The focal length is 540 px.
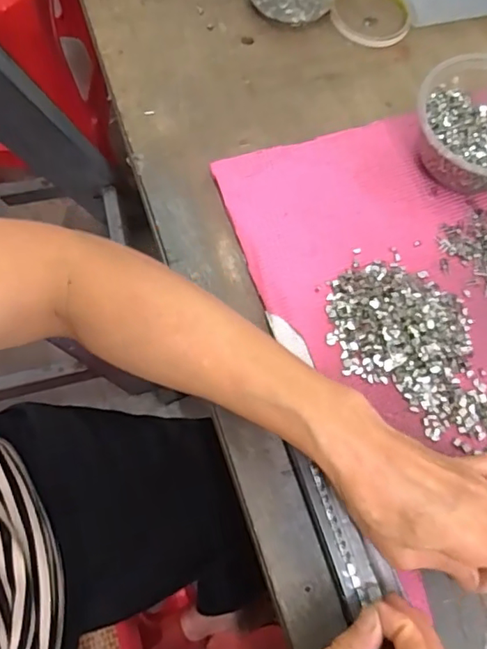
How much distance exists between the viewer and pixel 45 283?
12.22 inches

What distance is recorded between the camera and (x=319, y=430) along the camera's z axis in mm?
300

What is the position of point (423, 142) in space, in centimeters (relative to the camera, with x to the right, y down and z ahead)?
(14.6, -14.7, 41.8)

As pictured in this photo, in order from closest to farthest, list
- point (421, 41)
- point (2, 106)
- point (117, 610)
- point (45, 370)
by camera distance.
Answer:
1. point (421, 41)
2. point (117, 610)
3. point (2, 106)
4. point (45, 370)

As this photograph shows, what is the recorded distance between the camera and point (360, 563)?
33.6 centimetres

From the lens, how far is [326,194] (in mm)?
439

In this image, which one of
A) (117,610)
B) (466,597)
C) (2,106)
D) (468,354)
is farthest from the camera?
(2,106)

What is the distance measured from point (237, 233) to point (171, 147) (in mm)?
102

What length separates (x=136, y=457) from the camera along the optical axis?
585 mm

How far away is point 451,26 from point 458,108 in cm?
14.9

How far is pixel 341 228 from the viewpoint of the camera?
43.1 cm

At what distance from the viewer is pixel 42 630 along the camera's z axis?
41.7cm

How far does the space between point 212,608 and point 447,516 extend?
63.8 centimetres

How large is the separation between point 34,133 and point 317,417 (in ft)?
2.402

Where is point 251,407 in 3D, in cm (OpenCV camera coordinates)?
(0.5, 4.8, 31.7)

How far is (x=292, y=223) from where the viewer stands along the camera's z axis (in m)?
0.432

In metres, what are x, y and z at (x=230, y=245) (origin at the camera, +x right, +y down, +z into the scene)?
(-0.010, -0.065, 0.434)

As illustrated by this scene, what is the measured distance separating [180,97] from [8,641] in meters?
0.439

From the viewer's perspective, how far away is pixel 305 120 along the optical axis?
1.544 feet

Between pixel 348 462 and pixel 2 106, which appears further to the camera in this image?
pixel 2 106

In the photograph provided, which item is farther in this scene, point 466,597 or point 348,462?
point 466,597

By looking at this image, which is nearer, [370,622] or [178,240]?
[370,622]

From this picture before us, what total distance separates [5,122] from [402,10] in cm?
57.0
